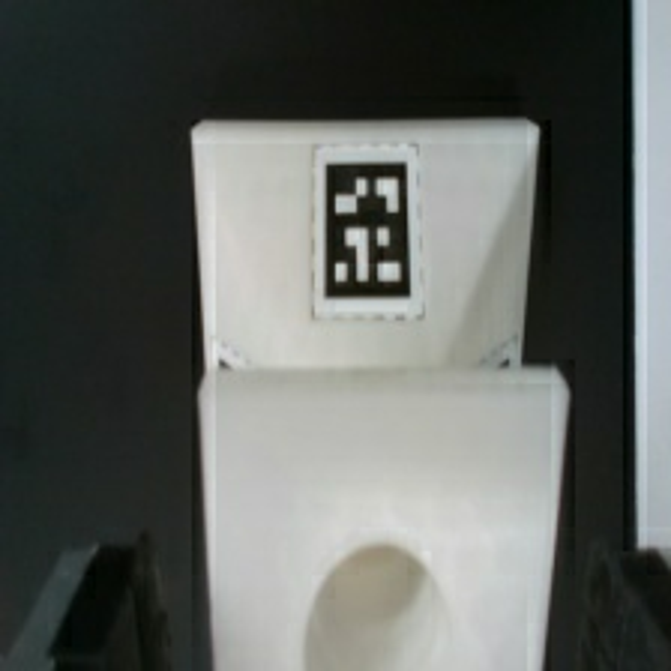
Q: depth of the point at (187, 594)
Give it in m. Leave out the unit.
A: 0.154
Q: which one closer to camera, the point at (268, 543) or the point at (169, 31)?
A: point at (268, 543)
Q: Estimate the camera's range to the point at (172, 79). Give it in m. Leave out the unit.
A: 0.124
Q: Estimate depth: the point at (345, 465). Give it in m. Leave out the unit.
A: 0.074
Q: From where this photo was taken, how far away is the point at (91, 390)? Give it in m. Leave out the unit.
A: 0.140
